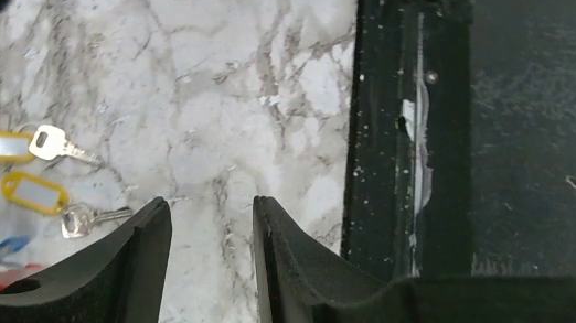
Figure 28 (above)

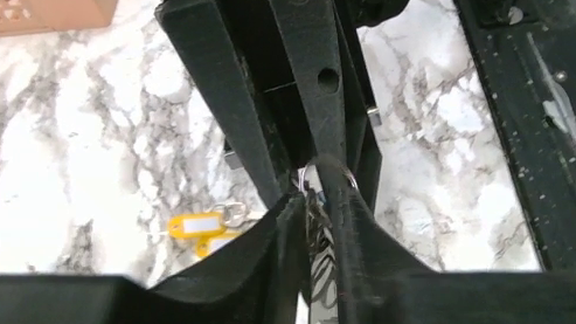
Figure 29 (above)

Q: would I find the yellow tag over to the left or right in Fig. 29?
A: Left.
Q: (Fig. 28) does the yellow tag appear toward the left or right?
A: Left.
